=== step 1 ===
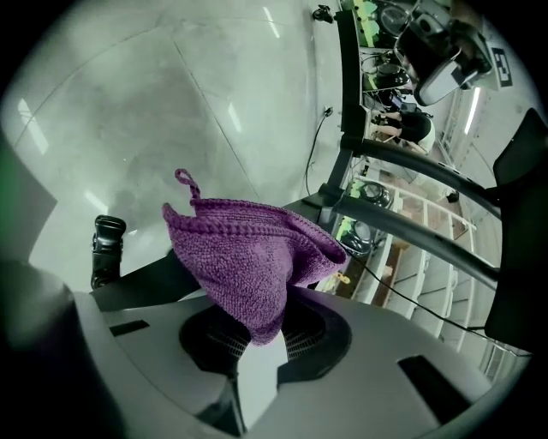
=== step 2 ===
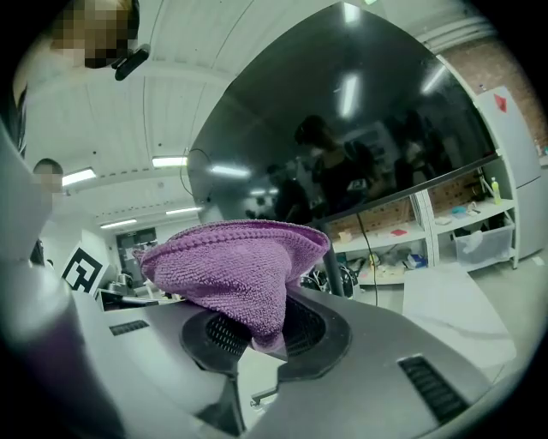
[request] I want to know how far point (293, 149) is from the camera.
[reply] 338 mm
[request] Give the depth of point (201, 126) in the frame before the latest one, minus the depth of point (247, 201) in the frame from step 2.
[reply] -351 mm
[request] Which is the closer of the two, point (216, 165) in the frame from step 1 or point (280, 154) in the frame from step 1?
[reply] point (216, 165) in the frame from step 1
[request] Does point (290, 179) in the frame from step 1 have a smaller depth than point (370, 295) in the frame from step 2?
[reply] yes
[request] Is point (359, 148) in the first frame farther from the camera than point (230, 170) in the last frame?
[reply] no
